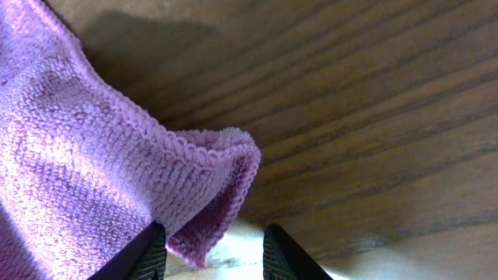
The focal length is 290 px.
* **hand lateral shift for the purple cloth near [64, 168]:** 2.2 inches left
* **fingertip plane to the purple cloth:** 0.8 inches
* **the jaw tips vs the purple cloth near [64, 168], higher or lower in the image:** lower
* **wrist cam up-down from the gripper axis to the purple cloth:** 0.7 inches up
